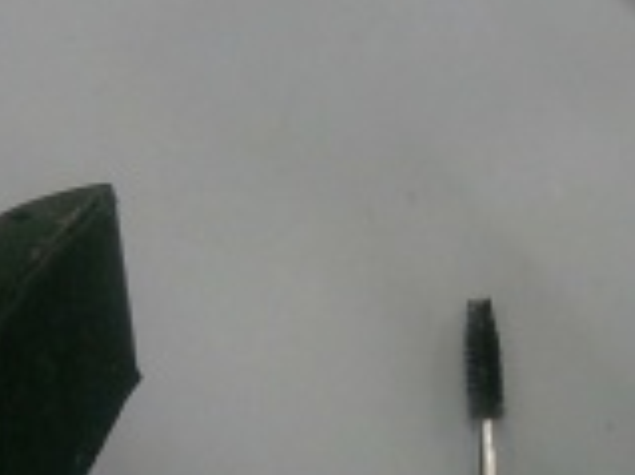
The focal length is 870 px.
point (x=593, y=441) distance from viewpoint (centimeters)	17.3
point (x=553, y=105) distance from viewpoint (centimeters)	20.9
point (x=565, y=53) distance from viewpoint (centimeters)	21.6
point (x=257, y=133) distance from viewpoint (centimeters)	21.9
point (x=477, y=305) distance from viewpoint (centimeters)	18.6
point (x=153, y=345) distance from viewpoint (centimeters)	19.9
